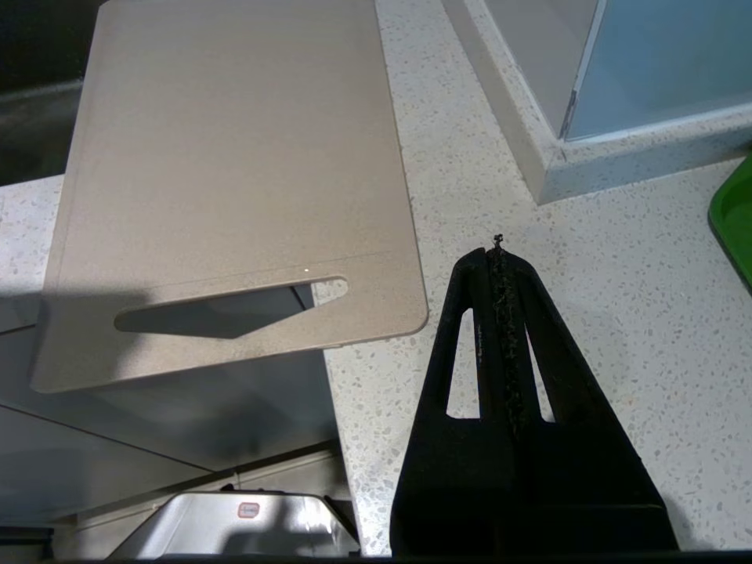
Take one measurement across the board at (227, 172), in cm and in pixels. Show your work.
Physical size: about 24.4 cm
Edges: (60, 200), (399, 144)
Apparent size = sqrt((399 - 60)^2 + (200 - 144)^2) = 344 px
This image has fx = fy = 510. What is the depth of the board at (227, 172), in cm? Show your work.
Depth = focal length * physical size / apparent size = 510 * 24.4 / 344 = 36.2 cm
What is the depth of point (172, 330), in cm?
32.9
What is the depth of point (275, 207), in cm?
35.6
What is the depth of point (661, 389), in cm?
30.7
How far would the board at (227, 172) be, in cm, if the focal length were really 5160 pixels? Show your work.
Depth = focal length * physical size / apparent size = 5160 * 24.4 / 344 = 366.0 cm
